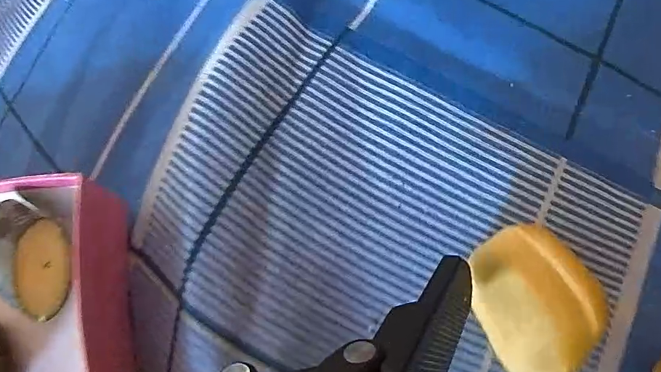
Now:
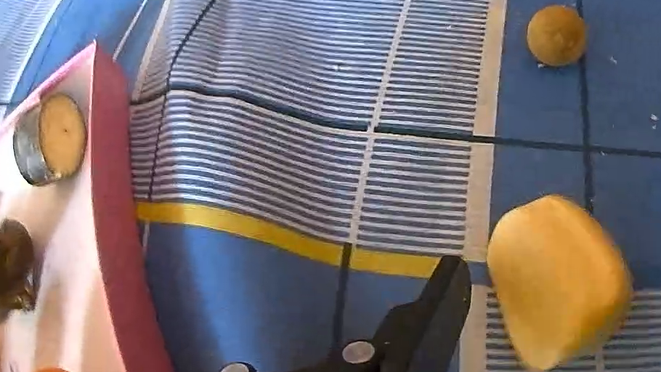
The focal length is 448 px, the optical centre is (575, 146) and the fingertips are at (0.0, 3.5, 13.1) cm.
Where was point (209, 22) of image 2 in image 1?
[244, 204]
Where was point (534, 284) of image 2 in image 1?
out of view
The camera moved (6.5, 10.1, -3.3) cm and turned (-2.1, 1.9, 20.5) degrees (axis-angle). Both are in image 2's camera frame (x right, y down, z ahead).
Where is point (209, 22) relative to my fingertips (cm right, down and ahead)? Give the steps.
Same point in image 1: (244, 204)
Lens distortion: too large to triangulate
Depth: about 13.7 cm
Right of the camera: about -15.6 cm
Down from the camera: about -5.3 cm
From the fingertips = (right, down, depth) - fingertips = (-15.6, -5.3, 13.7) - (0.0, 3.5, 13.1) = (-15.6, -8.8, 0.6) cm
Between the fingers? no
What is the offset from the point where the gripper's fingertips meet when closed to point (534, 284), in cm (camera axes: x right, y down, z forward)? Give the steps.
Same point in image 1: out of view, so can't triangulate
Depth: about 11.1 cm
Right of the camera = (x - centre x) * depth / focal length = (534 - 575) * 11.1 / 448 = -1.0 cm
Down from the camera = (y - centre y) * depth / focal length = (284 - 146) * 11.1 / 448 = 3.4 cm
From the fingertips = (right, down, depth) - fingertips = (-1.0, 3.4, 11.1) - (0.0, 3.5, 13.1) = (-1.0, -0.1, -2.0) cm
Between the fingers? yes
